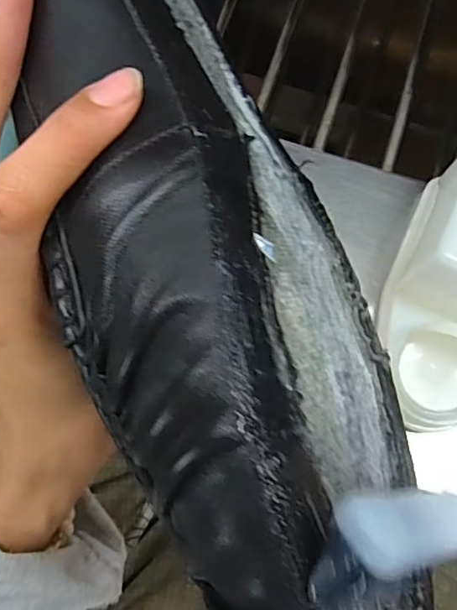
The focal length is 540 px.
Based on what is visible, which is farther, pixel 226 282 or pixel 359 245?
pixel 359 245

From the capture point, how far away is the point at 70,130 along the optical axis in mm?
131

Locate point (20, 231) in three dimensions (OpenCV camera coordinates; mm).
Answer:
(-53, -19, 136)

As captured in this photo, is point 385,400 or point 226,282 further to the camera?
point 385,400

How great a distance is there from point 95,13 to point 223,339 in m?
0.108

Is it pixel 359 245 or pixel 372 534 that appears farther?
pixel 359 245

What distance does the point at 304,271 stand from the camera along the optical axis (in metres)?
0.147

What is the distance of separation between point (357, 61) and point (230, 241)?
81.7 cm

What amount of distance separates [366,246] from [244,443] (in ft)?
1.163

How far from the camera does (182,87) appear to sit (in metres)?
0.147

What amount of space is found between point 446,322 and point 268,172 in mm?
268

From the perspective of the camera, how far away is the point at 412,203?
1.464 feet

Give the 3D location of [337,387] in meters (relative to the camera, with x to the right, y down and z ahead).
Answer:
(0.027, 0.020, 0.138)

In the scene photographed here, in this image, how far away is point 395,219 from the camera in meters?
0.443

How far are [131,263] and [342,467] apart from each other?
68 millimetres

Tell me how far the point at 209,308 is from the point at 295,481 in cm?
3.8

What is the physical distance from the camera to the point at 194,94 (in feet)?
0.492

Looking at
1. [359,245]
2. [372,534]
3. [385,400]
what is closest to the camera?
[372,534]

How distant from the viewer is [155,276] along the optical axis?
0.391 ft

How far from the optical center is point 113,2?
0.503ft

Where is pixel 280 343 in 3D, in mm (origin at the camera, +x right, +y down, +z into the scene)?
(11, 8, 119)

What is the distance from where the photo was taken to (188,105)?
145 millimetres

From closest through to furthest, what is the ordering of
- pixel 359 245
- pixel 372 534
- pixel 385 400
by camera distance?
pixel 372 534
pixel 385 400
pixel 359 245
